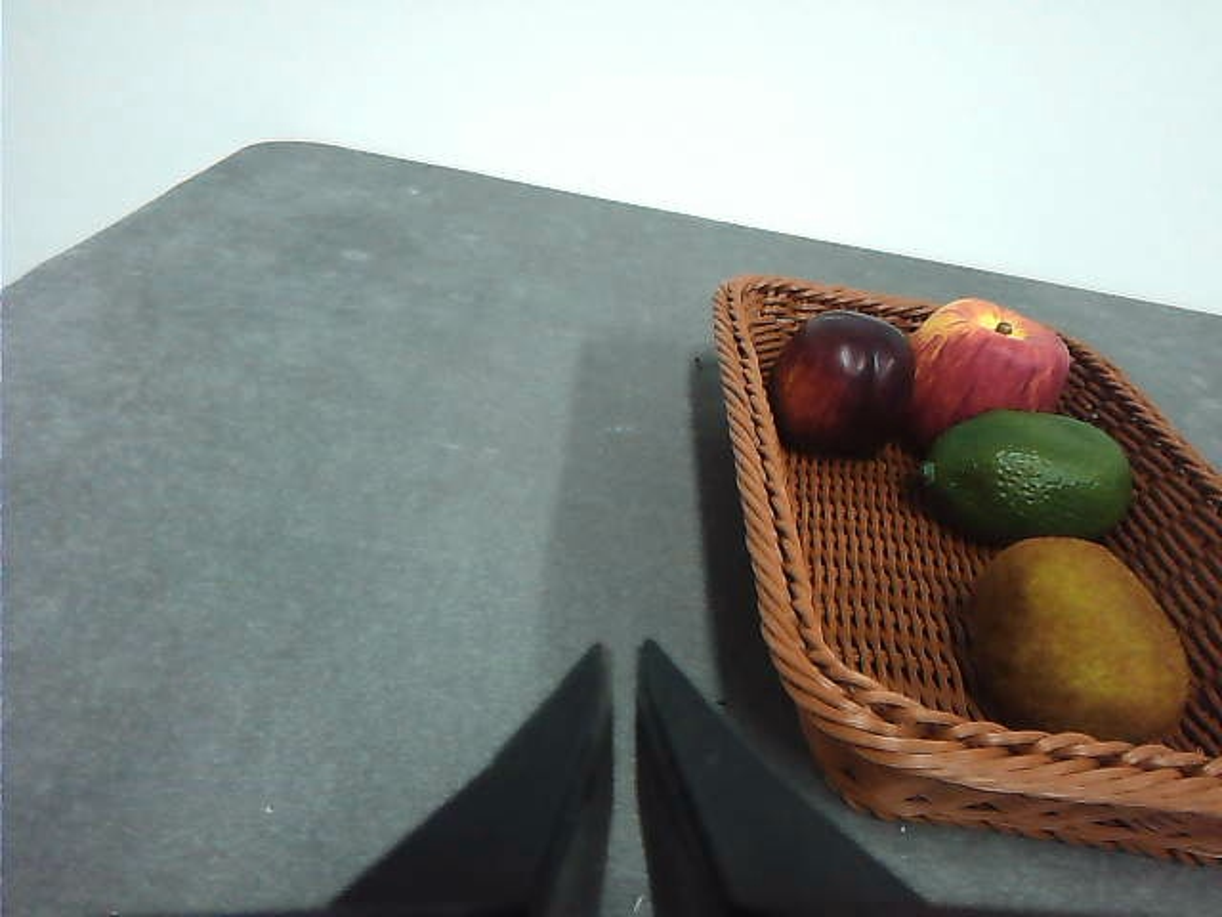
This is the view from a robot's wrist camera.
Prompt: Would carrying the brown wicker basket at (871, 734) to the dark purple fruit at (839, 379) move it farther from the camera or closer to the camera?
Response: farther

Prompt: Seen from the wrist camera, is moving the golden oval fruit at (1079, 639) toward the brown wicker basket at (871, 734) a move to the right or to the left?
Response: left

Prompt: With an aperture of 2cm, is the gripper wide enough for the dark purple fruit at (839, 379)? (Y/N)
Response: N

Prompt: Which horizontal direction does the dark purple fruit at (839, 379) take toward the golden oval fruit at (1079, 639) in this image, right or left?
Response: right

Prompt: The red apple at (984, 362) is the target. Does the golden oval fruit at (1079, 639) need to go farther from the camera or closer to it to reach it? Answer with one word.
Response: farther

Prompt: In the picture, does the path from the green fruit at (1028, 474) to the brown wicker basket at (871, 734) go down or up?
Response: down

